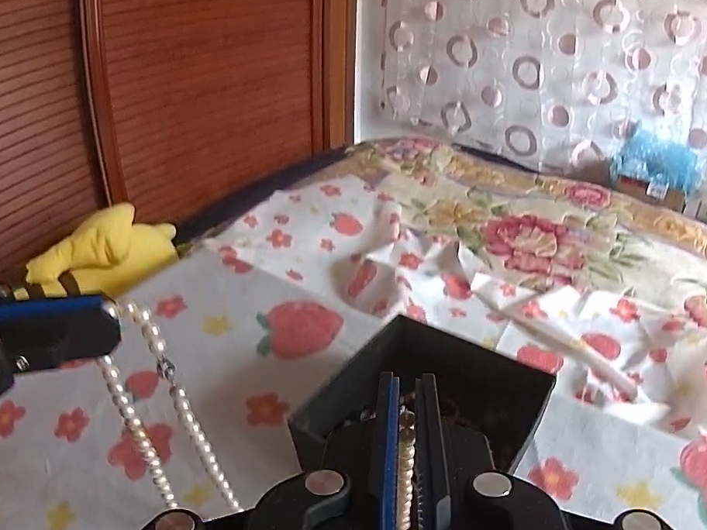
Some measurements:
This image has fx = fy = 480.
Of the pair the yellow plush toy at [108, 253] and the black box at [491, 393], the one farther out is the yellow plush toy.
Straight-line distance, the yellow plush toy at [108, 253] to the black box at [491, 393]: 60 cm.
